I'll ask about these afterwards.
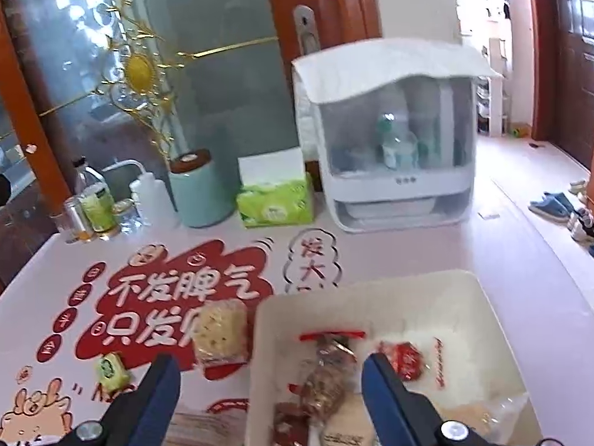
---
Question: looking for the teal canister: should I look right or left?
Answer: left

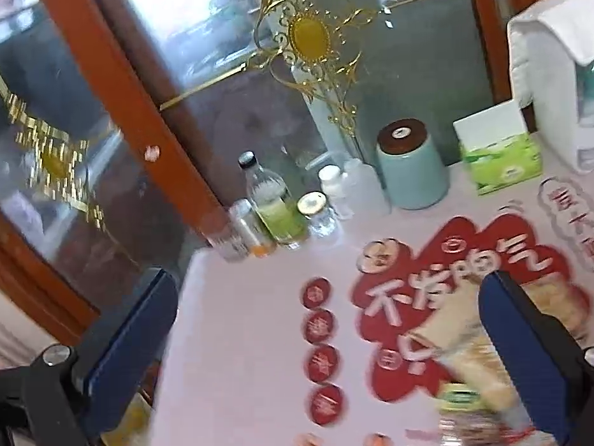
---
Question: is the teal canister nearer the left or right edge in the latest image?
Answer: right

